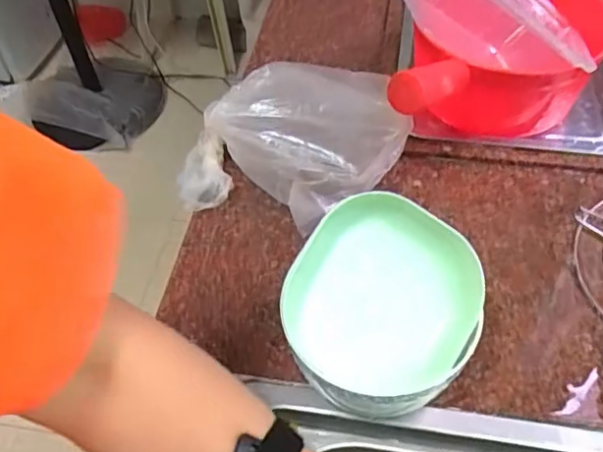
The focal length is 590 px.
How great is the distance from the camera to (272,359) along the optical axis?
47.7 centimetres

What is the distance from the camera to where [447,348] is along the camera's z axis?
15.92 inches

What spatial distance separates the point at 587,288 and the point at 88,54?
175.7cm

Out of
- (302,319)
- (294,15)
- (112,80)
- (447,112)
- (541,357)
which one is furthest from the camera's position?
(112,80)

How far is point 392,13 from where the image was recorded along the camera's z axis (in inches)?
29.17

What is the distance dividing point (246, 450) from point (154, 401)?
52 millimetres

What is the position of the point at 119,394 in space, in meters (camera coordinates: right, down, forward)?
(-0.089, 0.082, 0.287)

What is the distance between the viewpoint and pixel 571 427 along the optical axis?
1.423 feet

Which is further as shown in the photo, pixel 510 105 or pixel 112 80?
pixel 112 80

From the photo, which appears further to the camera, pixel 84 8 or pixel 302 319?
pixel 84 8

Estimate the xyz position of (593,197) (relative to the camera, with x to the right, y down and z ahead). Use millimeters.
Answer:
(277, -27, 558)

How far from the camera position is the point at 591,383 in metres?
0.452

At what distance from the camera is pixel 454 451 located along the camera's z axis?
0.439m

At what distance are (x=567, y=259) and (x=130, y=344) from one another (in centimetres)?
39.0

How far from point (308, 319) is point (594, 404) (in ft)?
0.749

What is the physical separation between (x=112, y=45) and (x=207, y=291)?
193.4 cm

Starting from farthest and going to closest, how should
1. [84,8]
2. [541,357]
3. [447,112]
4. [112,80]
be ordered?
[84,8]
[112,80]
[447,112]
[541,357]

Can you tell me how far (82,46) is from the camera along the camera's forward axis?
1.899m

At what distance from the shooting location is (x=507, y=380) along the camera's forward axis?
0.457m

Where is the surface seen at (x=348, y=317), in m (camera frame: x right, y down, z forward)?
(0.032, 0.063, 0.406)

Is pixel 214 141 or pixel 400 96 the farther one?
pixel 214 141

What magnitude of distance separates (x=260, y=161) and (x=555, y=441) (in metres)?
0.328

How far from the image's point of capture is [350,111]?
55.2cm
